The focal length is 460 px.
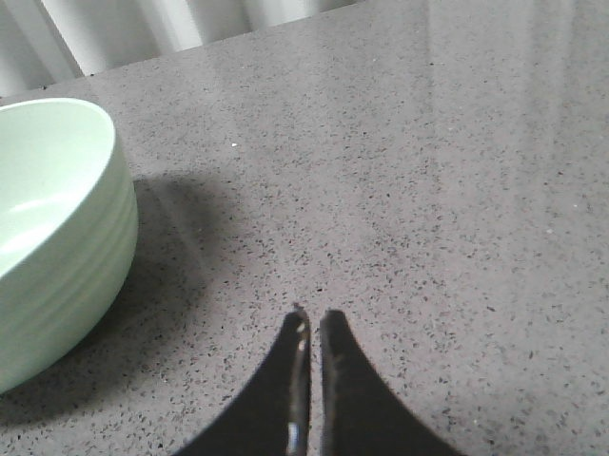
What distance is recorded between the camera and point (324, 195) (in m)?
0.323

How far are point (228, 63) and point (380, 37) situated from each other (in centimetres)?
17.0

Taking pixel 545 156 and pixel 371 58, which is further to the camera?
pixel 371 58

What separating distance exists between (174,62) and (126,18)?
0.299 feet

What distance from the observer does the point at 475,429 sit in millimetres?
193

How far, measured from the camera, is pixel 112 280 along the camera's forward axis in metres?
0.241

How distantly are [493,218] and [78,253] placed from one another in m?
0.220

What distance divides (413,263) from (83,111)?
21.5 centimetres

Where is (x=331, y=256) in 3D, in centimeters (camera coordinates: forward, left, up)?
(28.0, -1.4, -2.3)

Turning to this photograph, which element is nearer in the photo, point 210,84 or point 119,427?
point 119,427

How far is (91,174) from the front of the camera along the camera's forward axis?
0.307 meters

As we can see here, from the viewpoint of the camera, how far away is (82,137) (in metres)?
0.296

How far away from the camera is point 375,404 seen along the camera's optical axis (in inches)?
2.89

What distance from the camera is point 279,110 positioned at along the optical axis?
42.3cm

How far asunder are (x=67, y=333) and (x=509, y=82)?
0.351 metres

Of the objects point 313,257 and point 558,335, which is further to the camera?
point 313,257

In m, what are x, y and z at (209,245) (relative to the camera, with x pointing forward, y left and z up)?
(0.311, 0.066, -0.018)

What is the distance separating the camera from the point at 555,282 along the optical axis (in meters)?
0.234

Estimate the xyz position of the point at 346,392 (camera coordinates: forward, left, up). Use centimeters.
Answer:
(7.7, -0.6, -2.9)

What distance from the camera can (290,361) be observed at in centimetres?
8.8

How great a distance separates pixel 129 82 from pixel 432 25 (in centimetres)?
34.7

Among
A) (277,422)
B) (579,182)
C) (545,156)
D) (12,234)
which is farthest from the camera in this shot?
(12,234)

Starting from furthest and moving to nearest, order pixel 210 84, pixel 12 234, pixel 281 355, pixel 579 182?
pixel 210 84 → pixel 12 234 → pixel 579 182 → pixel 281 355
